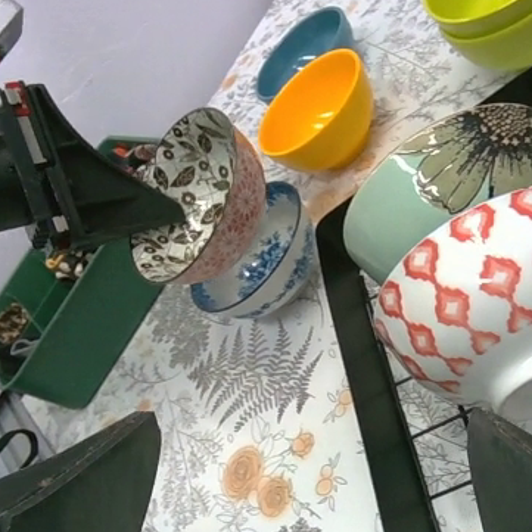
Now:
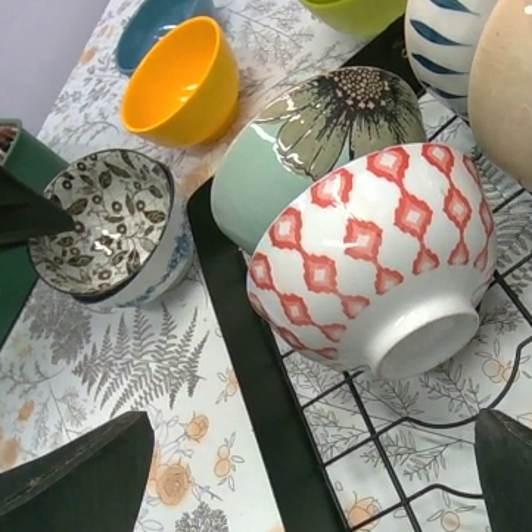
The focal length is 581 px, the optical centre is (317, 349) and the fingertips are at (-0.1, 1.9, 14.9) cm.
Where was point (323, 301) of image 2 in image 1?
[452, 334]
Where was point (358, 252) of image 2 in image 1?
[494, 289]
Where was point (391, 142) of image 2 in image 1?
out of view
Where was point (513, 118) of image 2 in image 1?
out of view
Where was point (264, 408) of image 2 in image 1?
[375, 433]
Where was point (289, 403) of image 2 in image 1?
[399, 430]
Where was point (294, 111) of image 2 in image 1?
[436, 145]
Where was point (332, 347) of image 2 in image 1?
[455, 380]
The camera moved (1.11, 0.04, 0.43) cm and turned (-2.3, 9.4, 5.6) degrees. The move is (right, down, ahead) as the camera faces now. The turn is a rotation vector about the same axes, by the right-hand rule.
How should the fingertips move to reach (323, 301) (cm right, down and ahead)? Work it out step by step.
Same point in image 1: (452, 334)
Lens distortion: small
Without the rotation = (452, 334) rotated by (2.3, -9.4, -5.6) degrees = (352, 303)
Shift in x = 352 − 323 = 29 px
Pixels from centre = 352 − 317 = 35 px
Depth = (focal length × move right − pixels from centre × move ahead) / shift = (581 × 1.11 − 35 × 0.43) / 29 = (644.91 − 15.05) / 29 = 629.86 / 29 = 21.7 cm
Right of the camera = (x − centre x) × depth / focal length = (323 − 317) × 21.7 / 581 = 0.2 cm
Down from the camera = (y − centre y) × depth / focal length = (301 − 349) × 21.7 / 581 = -1.8 cm
From the fingertips = (right, down, depth) − fingertips = (0.2, -1.8, 21.7) − (-0.1, 1.9, 14.9) = (0.3, -3.7, 6.8) cm
Is that point where the fingertips would close? no
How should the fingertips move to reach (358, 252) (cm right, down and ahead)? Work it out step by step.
Same point in image 1: (494, 289)
Lens distortion: small
Without the rotation = (494, 289) rotated by (2.3, -9.4, -5.6) degrees = (387, 256)
Shift in x = 387 − 358 = 29 px
Pixels from centre = 387 − 317 = 70 px
Depth = (focal length × move right − pixels from centre × move ahead) / shift = (581 × 1.11 − 70 × 0.43) / 29 = (644.91 − 30.1) / 29 = 614.81 / 29 = 21.2 cm
Right of the camera = (x − centre x) × depth / focal length = (358 − 317) × 21.2 / 581 = 1.5 cm
Down from the camera = (y − centre y) × depth / focal length = (252 − 349) × 21.2 / 581 = -3.5 cm
From the fingertips = (right, down, depth) − fingertips = (1.5, -3.5, 21.2) − (-0.1, 1.9, 14.9) = (1.6, -5.4, 6.3) cm
Is that point where the fingertips would close? no
